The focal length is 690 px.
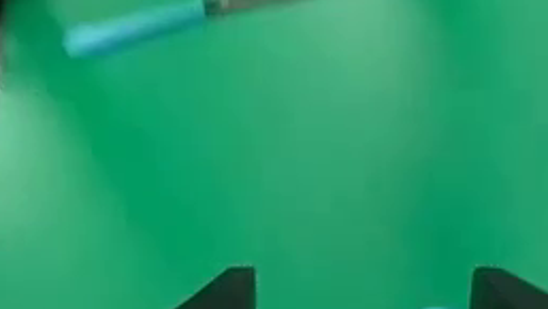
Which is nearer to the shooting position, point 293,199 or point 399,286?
point 399,286

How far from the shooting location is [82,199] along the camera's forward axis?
37.5 centimetres

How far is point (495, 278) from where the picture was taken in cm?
9.8

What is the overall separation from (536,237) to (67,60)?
0.325 m

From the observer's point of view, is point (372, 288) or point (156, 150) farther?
point (156, 150)

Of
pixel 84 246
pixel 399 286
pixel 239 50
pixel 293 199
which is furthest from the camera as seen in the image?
pixel 239 50

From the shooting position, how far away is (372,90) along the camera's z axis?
349 millimetres

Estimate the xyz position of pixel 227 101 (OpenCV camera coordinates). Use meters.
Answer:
(-0.025, -0.029, 0.384)

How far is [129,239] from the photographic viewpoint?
34.4cm

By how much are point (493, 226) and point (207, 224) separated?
133 mm

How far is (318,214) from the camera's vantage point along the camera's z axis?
313 mm

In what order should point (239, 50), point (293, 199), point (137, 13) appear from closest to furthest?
point (293, 199), point (239, 50), point (137, 13)

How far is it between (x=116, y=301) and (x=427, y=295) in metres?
0.145

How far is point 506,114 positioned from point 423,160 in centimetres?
4.3

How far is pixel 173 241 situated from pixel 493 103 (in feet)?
0.539

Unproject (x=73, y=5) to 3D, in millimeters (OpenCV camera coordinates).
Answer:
(-145, -108, 509)

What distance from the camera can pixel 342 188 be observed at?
12.48 inches

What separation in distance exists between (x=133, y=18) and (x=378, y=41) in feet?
0.602

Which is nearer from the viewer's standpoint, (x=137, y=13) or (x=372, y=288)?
(x=372, y=288)

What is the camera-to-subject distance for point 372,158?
0.322 metres

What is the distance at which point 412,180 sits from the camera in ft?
1.001

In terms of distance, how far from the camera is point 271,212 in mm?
322

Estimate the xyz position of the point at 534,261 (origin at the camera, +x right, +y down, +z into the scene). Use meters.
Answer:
(0.101, 0.041, 0.261)
